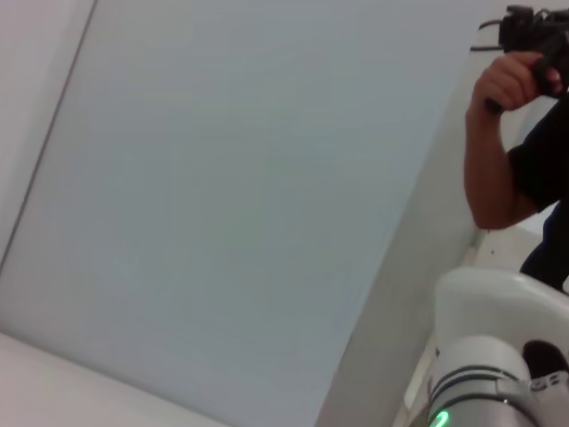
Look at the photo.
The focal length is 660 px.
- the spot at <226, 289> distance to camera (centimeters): 74
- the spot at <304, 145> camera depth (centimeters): 73
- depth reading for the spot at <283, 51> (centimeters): 72
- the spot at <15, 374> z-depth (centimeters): 68
